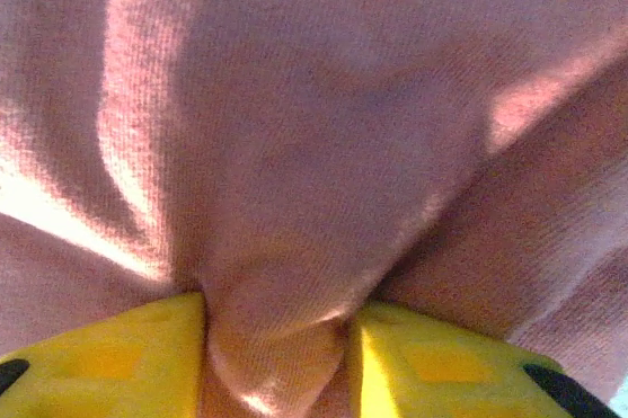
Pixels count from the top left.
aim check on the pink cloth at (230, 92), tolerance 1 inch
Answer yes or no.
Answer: No
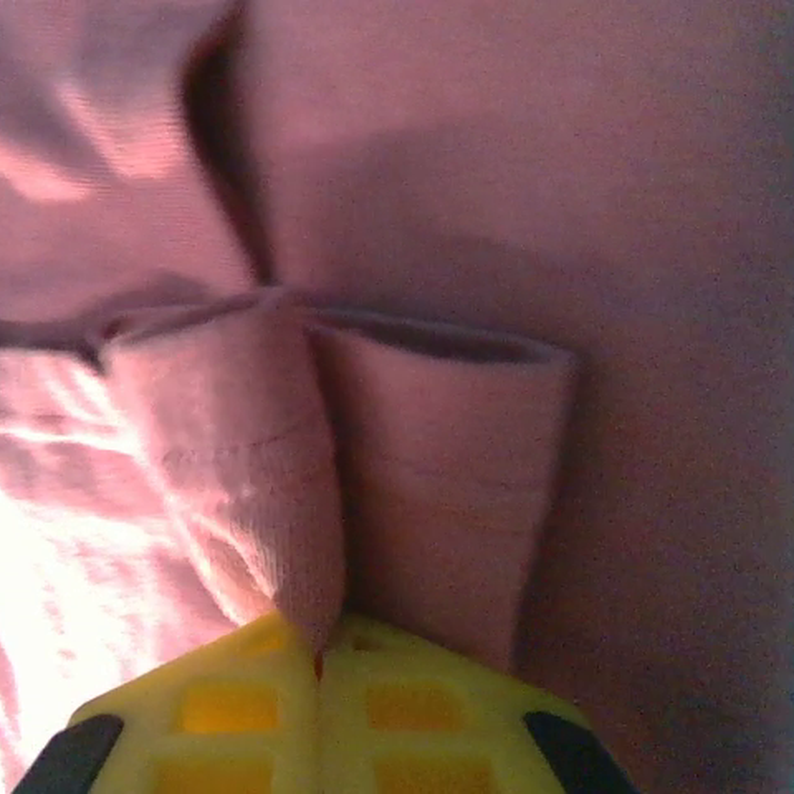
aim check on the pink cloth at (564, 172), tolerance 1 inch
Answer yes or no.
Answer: No
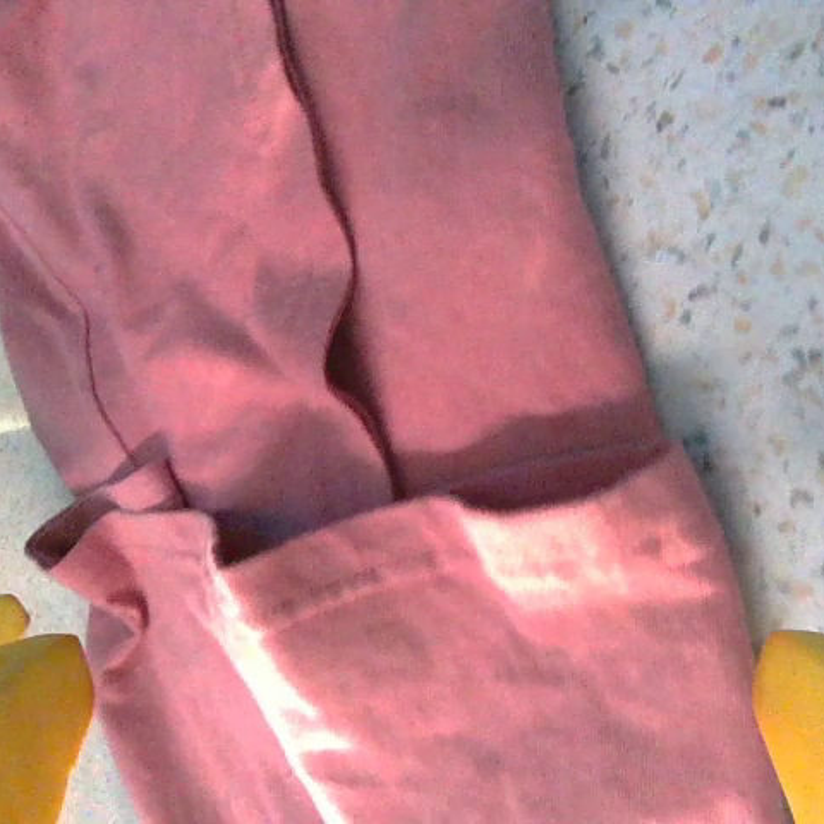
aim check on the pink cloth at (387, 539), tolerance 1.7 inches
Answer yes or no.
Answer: Yes
